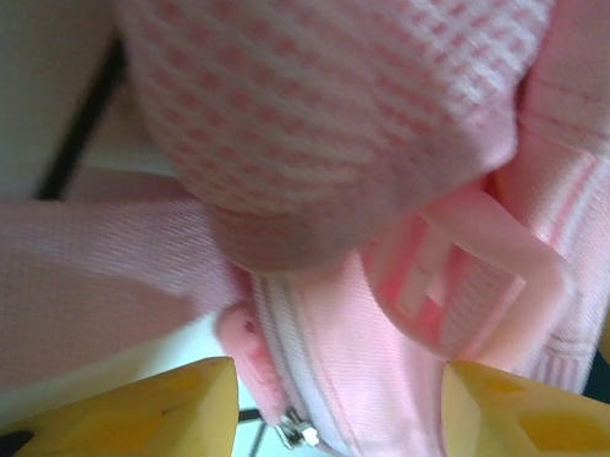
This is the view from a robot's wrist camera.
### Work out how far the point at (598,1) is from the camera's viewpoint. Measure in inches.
2.7 inches

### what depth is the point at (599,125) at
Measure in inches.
3.0 inches

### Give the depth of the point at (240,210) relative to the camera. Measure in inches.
3.0 inches

